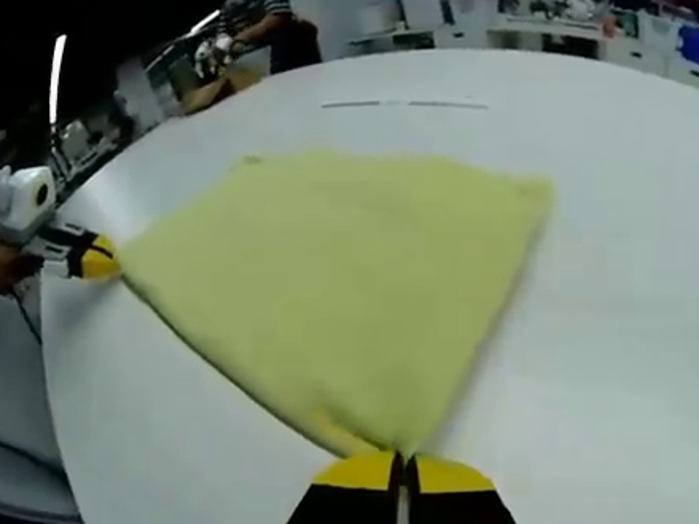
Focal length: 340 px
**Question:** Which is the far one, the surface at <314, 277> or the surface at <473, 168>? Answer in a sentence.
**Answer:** The more distant is the surface at <473, 168>.

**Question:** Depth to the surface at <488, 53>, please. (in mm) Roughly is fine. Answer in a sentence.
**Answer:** The surface at <488, 53> sits about 728 mm away.

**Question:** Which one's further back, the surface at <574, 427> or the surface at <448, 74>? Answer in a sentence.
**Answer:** My answer is the surface at <448, 74>.

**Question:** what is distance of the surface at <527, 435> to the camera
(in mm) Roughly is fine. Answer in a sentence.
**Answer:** It's 106 mm away.

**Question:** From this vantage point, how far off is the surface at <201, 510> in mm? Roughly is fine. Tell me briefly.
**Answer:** Depth: 115 mm.

